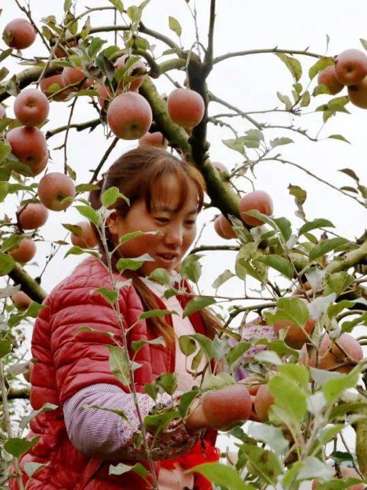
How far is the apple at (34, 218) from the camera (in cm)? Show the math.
Edges: (16, 216), (48, 216)
Real span ≈ 8.8 cm
Span in pixels = 48 − 16 = 32 px
Focal length ≈ 770 px
Depth = focal length × real span / span in pixels = 770 × 8.8 / 32 = 211.8 cm
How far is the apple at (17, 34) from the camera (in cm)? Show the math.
Edges: (2, 33), (36, 33)
Real span ≈ 9.3 cm
Span in pixels = 36 − 2 = 34 px
Depth = focal length × real span / span in pixels = 770 × 9.3 / 34 = 210.6 cm
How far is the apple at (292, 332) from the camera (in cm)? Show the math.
Edges: (272, 326), (315, 326)
Real span ≈ 7.3 cm
Span in pixels = 315 − 272 = 43 px
Depth = focal length × real span / span in pixels = 770 × 7.3 / 43 = 130.7 cm
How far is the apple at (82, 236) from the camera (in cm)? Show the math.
Edges: (84, 221), (84, 248)
Real span ≈ 7.4 cm
Span in pixels = 248 − 221 = 27 px
Depth = focal length × real span / span in pixels = 770 × 7.4 / 27 = 211.0 cm
